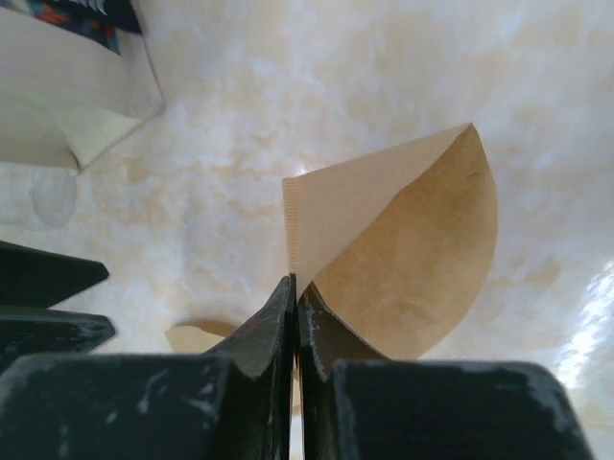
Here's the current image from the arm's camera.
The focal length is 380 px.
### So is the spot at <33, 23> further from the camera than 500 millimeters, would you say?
nope

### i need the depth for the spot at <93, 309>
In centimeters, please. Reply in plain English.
Relative to the camera, the spot at <93, 309> sits at a depth of 40.9 centimeters.

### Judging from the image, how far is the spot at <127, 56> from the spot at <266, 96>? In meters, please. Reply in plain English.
The distance separating the spot at <127, 56> and the spot at <266, 96> is roughly 0.148 meters.

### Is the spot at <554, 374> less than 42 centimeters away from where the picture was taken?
yep

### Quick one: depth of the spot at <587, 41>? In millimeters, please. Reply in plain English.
The camera sees the spot at <587, 41> at a depth of 205 millimeters.

